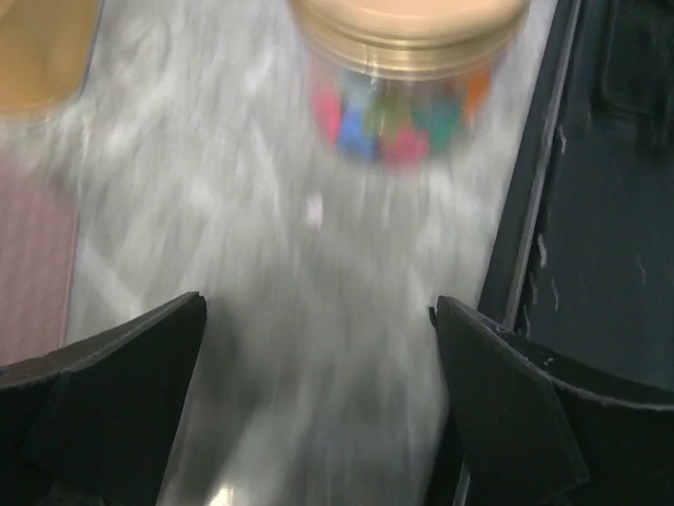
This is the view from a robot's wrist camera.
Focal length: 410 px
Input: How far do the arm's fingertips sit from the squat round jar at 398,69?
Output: about 8.3 cm
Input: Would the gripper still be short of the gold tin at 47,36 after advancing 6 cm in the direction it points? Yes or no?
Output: yes
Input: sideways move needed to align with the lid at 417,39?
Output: right by 2.9 cm
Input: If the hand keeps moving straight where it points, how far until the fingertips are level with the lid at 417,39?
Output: about 4.4 cm
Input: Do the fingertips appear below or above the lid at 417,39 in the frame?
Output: below
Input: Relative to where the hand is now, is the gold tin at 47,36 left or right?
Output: left
